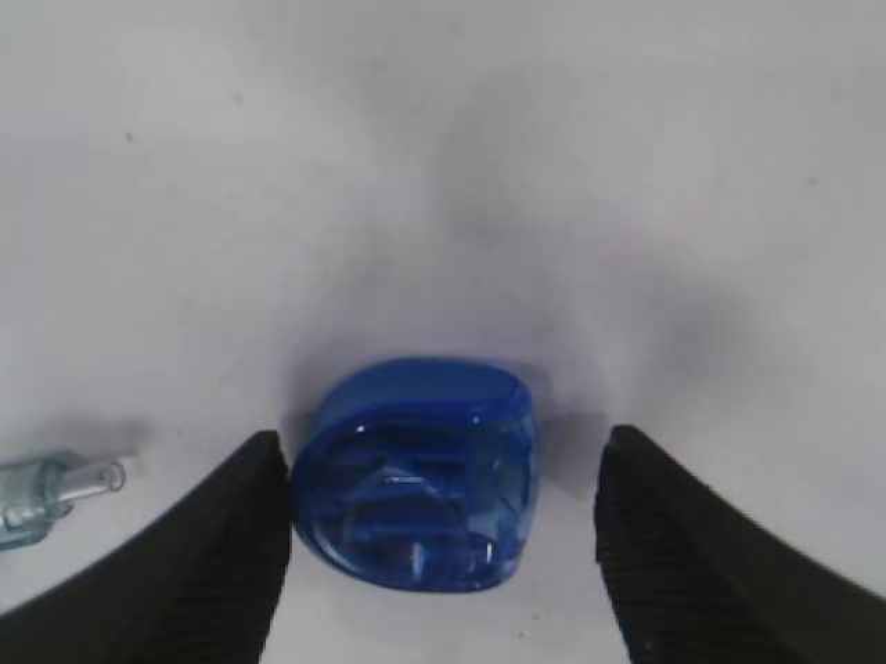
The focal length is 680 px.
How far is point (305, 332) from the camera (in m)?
0.12
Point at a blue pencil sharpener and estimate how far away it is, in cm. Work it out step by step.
Position in the image: (417, 475)
Endpoints: (291, 475), (536, 475)
Size in pixels = 536 − 291 = 245 px
True size ≈ 4.0 cm
Depth = focal length × true size ÷ size in pixels = 680 × 4.0 ÷ 245 = 11.1 cm
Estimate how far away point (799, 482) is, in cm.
12.7
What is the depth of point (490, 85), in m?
0.10
